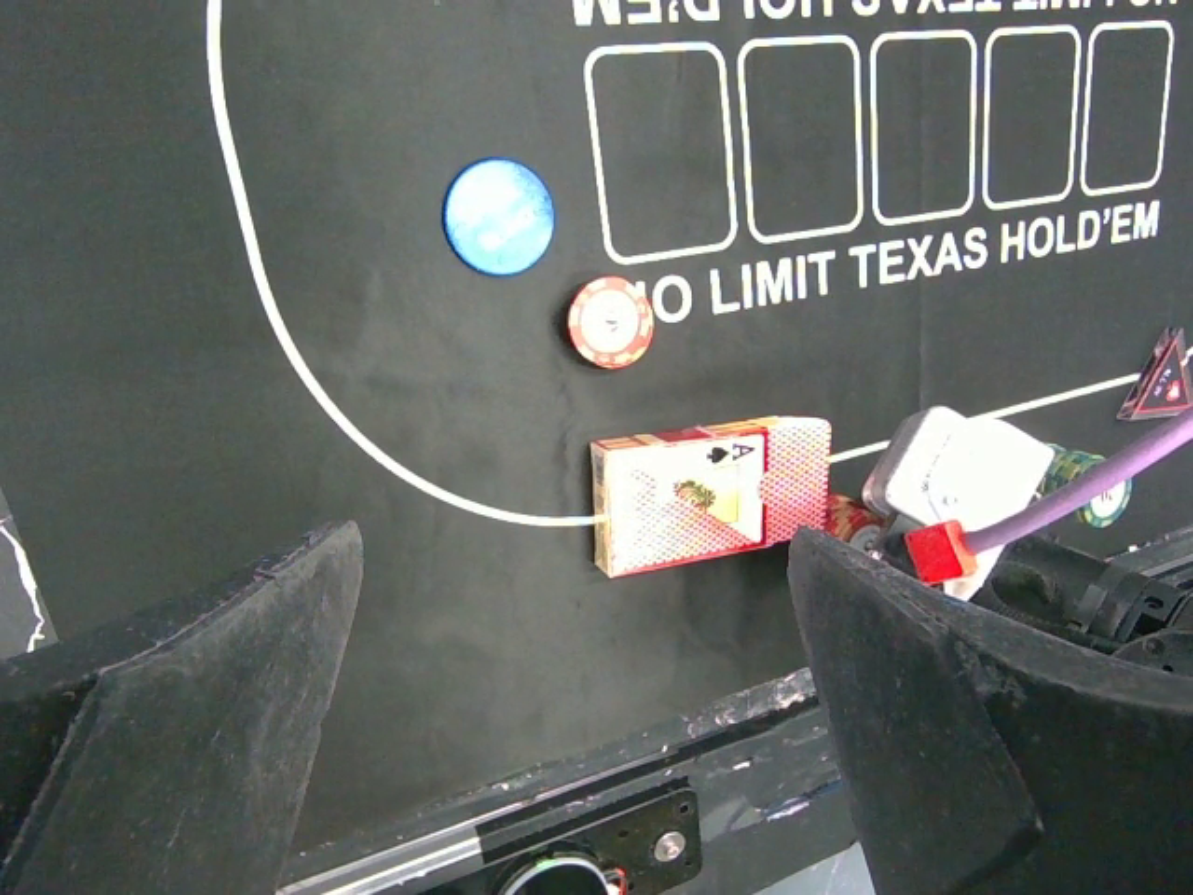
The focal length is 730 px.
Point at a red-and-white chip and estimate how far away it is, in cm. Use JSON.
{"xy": [612, 321], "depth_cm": 33.8}
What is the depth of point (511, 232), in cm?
32.0
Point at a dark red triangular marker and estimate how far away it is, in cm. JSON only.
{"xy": [1160, 377], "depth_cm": 49.9}
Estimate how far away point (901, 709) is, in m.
0.098
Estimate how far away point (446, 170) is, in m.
0.310
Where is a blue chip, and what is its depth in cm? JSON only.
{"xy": [498, 217], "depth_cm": 31.7}
